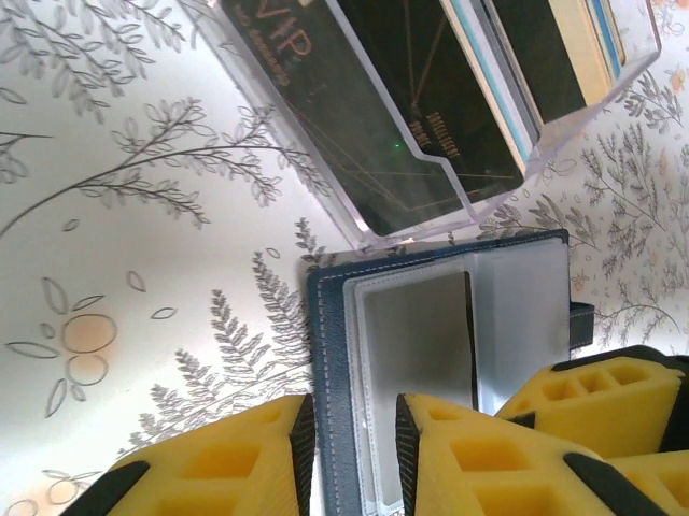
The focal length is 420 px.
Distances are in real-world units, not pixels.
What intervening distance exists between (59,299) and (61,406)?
0.096ft

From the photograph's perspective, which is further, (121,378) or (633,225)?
(633,225)

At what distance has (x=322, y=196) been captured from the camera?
0.496 feet

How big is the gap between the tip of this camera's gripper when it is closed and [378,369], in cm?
6.9

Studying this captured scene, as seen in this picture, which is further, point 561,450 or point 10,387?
point 10,387

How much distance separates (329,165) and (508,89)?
0.058 m

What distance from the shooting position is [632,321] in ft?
0.928

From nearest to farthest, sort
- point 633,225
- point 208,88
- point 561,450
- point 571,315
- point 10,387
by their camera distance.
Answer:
point 561,450 → point 10,387 → point 208,88 → point 571,315 → point 633,225

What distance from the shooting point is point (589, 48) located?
11.9cm

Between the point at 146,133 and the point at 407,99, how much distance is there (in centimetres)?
7.5

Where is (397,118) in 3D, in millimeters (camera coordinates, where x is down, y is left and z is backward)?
(-40, -14, -120)

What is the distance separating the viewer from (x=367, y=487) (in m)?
0.167

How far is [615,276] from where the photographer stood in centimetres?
26.7

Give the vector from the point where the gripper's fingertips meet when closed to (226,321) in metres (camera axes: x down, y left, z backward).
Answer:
(-0.014, 0.041, -0.041)

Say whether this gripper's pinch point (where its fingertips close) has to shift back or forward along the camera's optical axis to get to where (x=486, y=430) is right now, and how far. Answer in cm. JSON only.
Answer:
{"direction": "back", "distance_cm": 2.3}

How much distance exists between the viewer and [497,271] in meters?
0.188

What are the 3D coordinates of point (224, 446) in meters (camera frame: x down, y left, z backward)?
(0.031, 0.021, -0.069)

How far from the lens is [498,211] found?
0.203 meters

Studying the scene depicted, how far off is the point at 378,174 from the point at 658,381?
0.367 feet

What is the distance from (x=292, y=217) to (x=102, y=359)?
0.234 ft

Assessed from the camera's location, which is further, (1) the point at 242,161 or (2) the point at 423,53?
(1) the point at 242,161

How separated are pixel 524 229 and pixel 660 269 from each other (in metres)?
0.164

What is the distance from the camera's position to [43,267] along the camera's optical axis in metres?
0.108

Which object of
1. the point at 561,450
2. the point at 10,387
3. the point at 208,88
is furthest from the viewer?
the point at 208,88

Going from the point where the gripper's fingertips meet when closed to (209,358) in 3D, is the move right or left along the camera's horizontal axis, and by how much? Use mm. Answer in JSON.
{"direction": "left", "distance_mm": 46}

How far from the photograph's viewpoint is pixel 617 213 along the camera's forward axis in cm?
26.5

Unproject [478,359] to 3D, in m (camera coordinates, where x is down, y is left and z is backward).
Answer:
(0.045, -0.058, -0.186)
